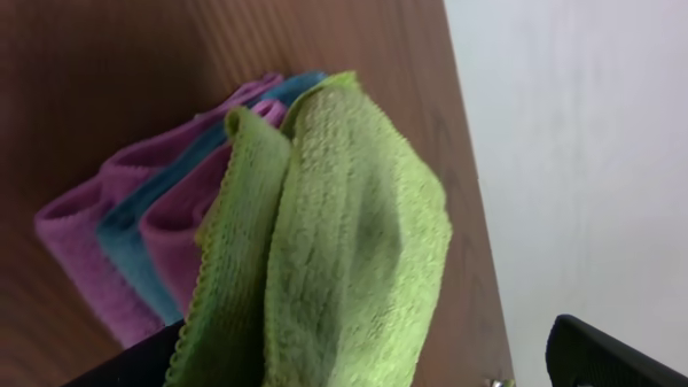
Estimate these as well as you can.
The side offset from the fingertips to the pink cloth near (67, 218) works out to 11.7 cm to the left.
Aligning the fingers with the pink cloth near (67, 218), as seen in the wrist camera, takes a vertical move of 0.4 cm up.
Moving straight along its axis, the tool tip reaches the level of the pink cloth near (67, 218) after 5.4 cm.
